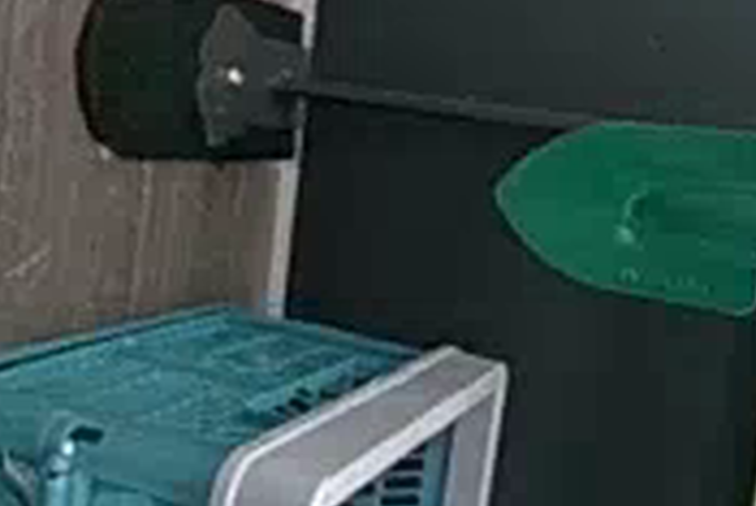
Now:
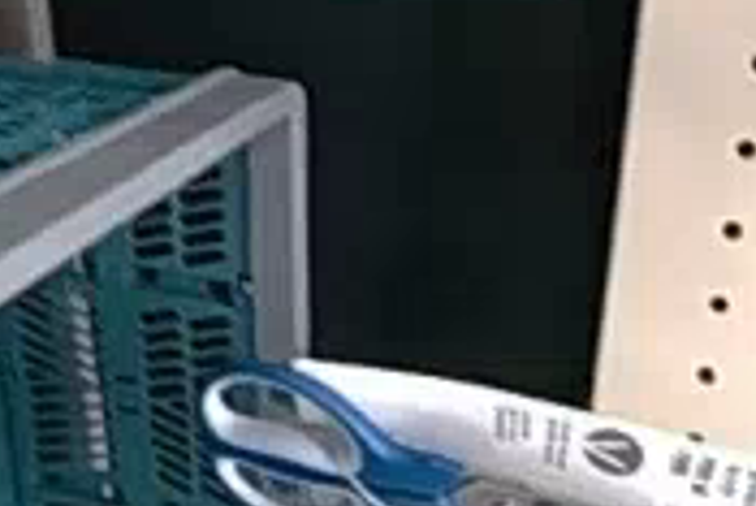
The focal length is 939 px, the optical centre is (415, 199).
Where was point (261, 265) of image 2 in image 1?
[451, 505]
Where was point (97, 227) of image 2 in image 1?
[403, 447]
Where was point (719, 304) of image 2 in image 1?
out of view
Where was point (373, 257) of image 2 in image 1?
out of view
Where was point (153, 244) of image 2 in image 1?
hidden
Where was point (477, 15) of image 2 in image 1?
[643, 328]
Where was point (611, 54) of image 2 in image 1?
[751, 370]
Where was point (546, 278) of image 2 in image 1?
out of view
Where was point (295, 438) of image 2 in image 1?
out of view
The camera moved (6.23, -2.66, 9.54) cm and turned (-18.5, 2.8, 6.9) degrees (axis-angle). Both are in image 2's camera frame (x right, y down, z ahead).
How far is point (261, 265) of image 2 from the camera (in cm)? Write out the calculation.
In image 1: (451, 505)
Lens distortion: small
Without the rotation = (451, 505) rotated by (18.5, -2.8, -6.9) degrees = (421, 189)
Disparity in x = 421 - 261 = 160 px
Pixels from centre = 421 - 415 = 6 px
Depth = (focal length · move right - pixels from centre · move ahead) / disparity = (939 · 6.23 - 6 · 9.54) / 160 = (5849.97 - 57.24) / 160 = 5792.73 / 160 = 36.2 cm
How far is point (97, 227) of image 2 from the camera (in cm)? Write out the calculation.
In image 1: (403, 447)
Lens distortion: small
Without the rotation = (403, 447) rotated by (18.5, -2.8, -6.9) degrees = (369, 141)
Disparity in x = 369 - 97 = 272 px
Pixels from centre = 369 - 415 = -46 px
Depth = (focal length · move right - pixels from centre · move ahead) / disparity = (939 · 6.23 - (-46) · 9.54) / 272 = (5849.97 - (-438.84)) / 272 = 6288.81 / 272 = 23.1 cm
